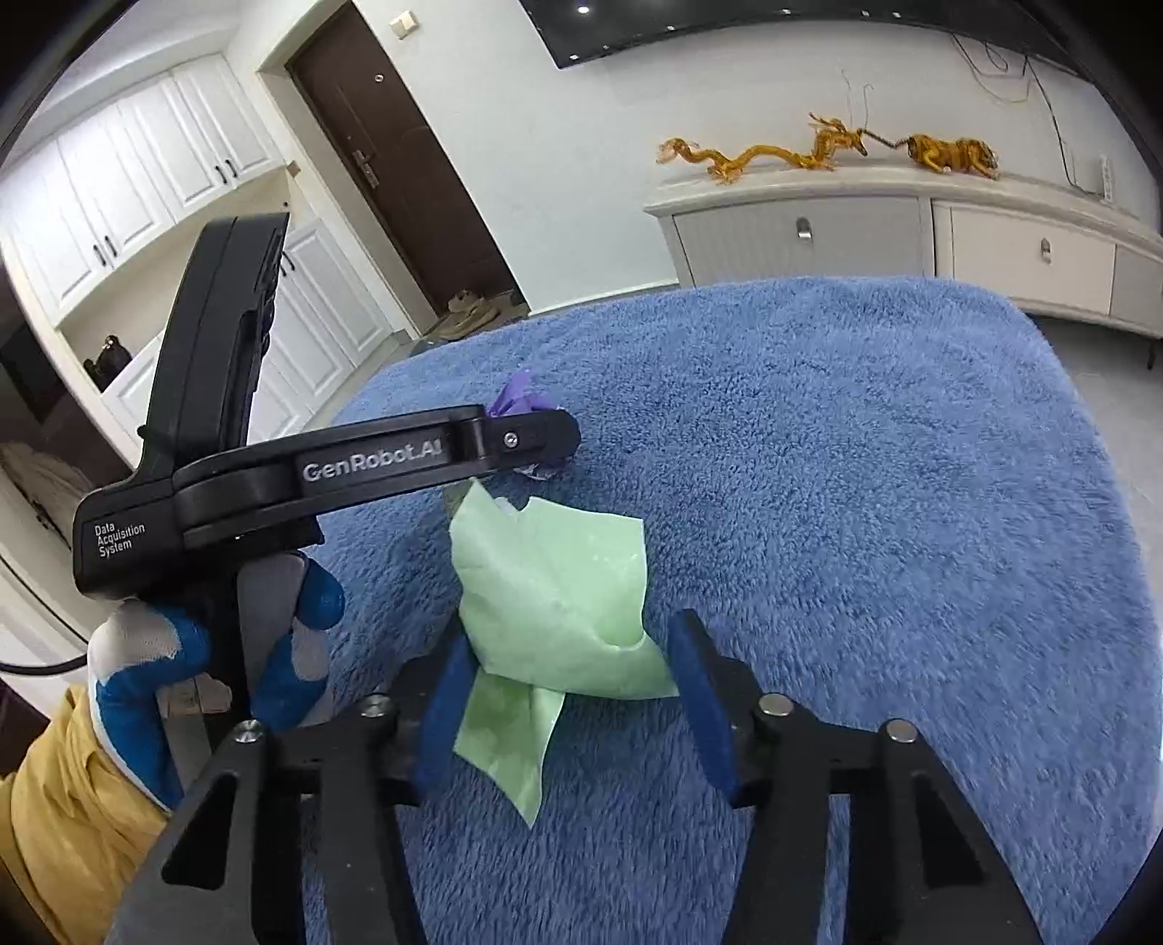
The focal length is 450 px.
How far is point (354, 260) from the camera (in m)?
1.86
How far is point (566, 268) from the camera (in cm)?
127.0
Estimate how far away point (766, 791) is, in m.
0.06
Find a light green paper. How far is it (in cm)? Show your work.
Pixel: (554, 578)
Endpoints: (476, 654), (658, 649)
Apparent size = sqrt((658 - 476)^2 + (654 - 649)^2) = 182 px
Real size: about 4.7 cm
Distance from the camera = focal length * real size / apparent size = 450 * 4.7 / 182 = 11.6 cm
